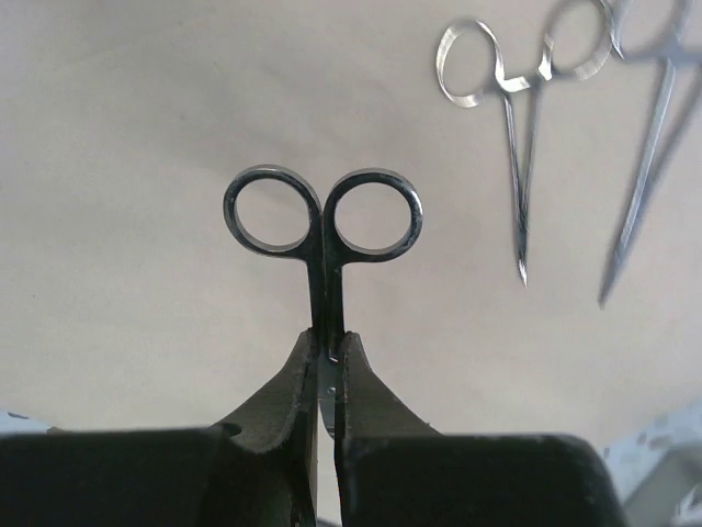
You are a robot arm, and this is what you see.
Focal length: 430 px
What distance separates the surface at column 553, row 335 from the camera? roughly 253 millimetres
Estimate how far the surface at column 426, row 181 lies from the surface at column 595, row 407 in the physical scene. roughly 229 millimetres
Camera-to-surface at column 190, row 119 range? roughly 161 millimetres
